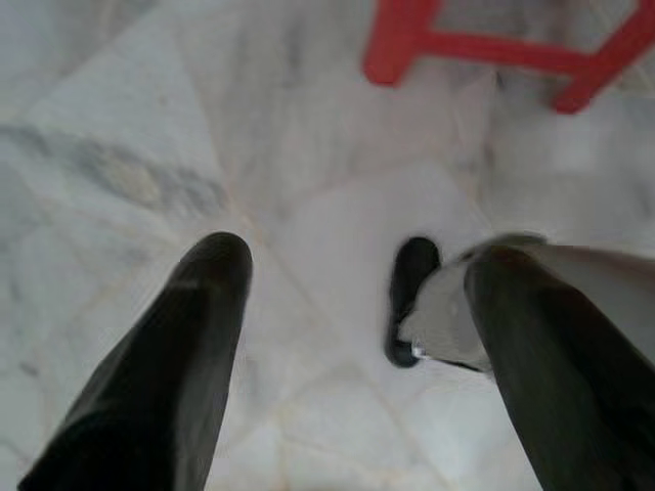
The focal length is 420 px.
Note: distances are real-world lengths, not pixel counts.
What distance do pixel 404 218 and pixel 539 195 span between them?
0.686 ft

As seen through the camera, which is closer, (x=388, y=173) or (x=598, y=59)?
(x=598, y=59)

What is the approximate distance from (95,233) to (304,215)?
0.340 meters

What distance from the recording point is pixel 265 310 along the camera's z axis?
64.9 centimetres

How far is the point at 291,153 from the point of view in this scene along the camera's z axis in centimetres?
64.8

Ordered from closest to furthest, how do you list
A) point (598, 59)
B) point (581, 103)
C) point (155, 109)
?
point (598, 59), point (581, 103), point (155, 109)

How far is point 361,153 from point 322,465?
491mm

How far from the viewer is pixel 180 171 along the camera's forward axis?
65.8 cm

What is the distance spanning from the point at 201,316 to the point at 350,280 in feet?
1.892

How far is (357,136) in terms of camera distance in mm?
642

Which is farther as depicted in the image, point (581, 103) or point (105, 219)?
point (105, 219)

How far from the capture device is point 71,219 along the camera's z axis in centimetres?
66.9

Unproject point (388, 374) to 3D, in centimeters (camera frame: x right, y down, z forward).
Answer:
(9.1, 20.5, 63.8)

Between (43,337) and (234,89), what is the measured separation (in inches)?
20.06

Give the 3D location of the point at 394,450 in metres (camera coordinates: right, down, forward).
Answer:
(0.101, 0.324, 0.639)

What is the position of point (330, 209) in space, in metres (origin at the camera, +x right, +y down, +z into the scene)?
(0.001, -0.051, 0.643)

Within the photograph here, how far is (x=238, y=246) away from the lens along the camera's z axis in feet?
0.330

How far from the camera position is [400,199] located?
63.7cm

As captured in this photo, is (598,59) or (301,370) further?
(301,370)

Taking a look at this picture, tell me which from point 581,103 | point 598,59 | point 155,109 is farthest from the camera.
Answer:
point 155,109

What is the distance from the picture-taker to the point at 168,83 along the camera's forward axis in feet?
2.168

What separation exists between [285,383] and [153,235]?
1.029 ft

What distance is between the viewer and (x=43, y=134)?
0.673m
